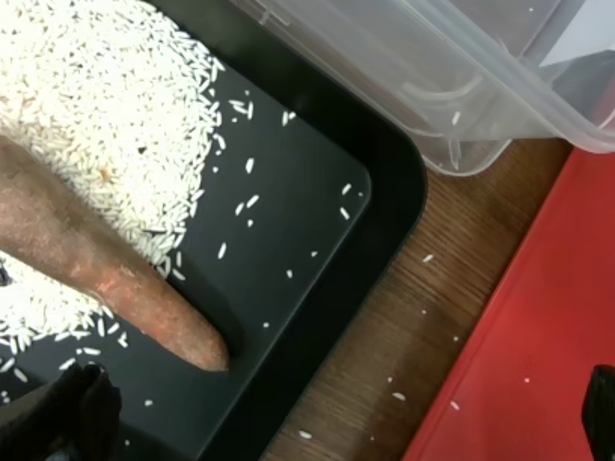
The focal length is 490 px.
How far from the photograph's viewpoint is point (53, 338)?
0.203 meters

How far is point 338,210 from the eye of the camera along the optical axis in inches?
8.47

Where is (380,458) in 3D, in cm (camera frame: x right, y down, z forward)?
(3.5, 10.7, 23.0)

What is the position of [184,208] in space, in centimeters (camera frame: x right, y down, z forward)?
(-4.9, -0.9, 20.4)

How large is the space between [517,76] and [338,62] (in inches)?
4.22

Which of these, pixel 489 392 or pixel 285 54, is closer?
pixel 285 54

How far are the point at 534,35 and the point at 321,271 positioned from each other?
0.148m

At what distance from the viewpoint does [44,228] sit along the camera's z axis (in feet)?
0.563

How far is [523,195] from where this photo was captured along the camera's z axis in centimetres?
22.9

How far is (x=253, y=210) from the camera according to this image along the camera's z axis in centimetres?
20.9

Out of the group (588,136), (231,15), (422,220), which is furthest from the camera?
(422,220)

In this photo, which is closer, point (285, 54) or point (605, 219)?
point (285, 54)

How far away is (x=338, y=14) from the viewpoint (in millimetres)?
208

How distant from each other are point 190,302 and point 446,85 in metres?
0.146

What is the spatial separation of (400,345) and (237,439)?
3.20 inches

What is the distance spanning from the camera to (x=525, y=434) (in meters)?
0.237

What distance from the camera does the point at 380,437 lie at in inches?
9.02

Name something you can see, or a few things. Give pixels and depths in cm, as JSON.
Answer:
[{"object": "wooden table", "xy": [472, 261], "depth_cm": 22.8}]
